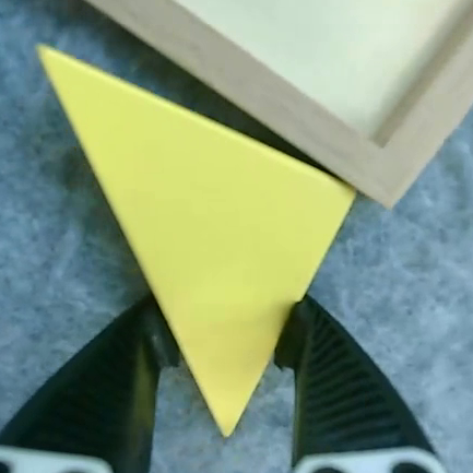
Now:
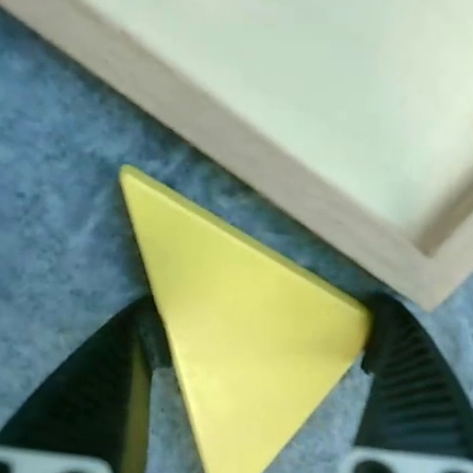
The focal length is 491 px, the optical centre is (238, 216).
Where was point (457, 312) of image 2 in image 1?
[456, 138]
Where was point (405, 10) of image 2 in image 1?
out of view
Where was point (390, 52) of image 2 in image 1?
out of view
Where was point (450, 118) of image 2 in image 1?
out of view
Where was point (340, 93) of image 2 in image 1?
out of view
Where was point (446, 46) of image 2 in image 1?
out of view
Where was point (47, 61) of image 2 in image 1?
out of view
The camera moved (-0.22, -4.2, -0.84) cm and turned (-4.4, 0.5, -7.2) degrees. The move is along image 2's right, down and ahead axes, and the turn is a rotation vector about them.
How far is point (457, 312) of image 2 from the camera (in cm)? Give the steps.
In image 1: (456, 138)
Lens distortion: small
Corrected for the turn = (456, 138) rotated by (4.4, -0.5, 7.2) degrees = (464, 127)
Parallax in y = 127 - 312 = -185 px
Pixels from centre = 127 - 216 = -89 px
Depth = (focal length * move down - pixels from centre * move ahead) / parallax = (491 * (-4.2) - (-89) * (-0.84)) / (-185) = (-2062.2 - 74.76) / (-185) = -2136.96 / (-185) = 11.6 cm
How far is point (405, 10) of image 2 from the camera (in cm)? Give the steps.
In image 1: out of view, so can't triangulate
Estimated depth: about 9.2 cm
